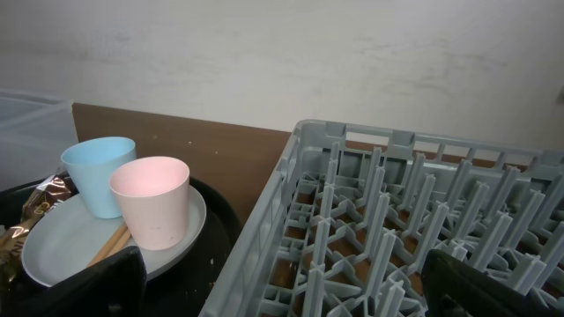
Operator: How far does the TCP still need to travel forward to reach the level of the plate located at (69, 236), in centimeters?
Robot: Around 18.8 centimeters.
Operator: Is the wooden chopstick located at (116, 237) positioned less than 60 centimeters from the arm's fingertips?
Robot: Yep.
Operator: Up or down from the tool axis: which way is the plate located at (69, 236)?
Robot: Down.
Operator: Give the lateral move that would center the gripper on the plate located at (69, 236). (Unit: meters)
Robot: 0.246 meters to the left.
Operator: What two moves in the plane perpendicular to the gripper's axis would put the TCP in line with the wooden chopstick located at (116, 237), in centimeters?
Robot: 17.8 centimeters to the left, 13.7 centimeters down.
